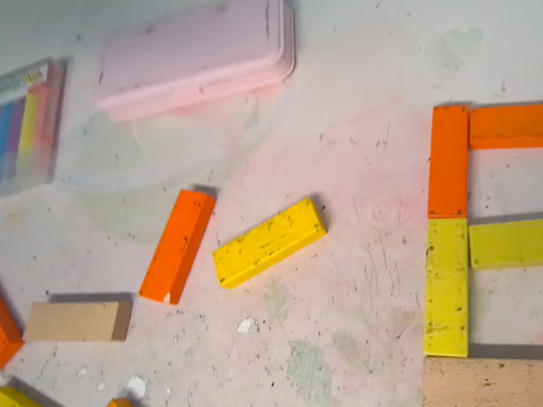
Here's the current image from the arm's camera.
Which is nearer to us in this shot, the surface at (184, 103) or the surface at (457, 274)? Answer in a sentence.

Checking the surface at (184, 103) against the surface at (457, 274), the one with less depth is the surface at (457, 274).

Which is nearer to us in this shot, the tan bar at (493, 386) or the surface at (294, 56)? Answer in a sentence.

Checking the tan bar at (493, 386) against the surface at (294, 56), the one with less depth is the tan bar at (493, 386).

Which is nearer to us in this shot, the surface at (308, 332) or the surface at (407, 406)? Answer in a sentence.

Checking the surface at (308, 332) against the surface at (407, 406), the one with less depth is the surface at (407, 406).

